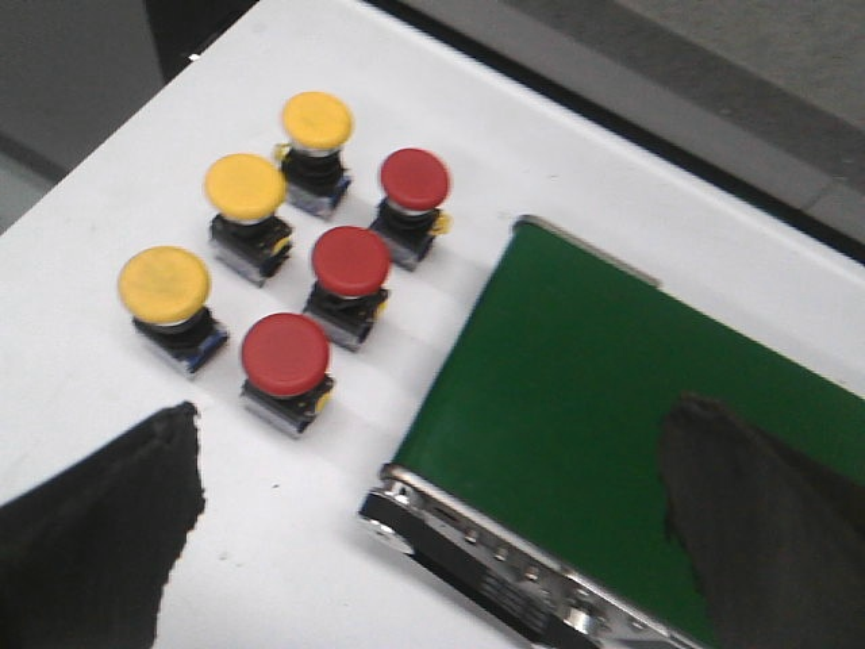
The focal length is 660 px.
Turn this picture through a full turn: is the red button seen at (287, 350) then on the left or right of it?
Left
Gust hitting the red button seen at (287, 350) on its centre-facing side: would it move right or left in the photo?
Left
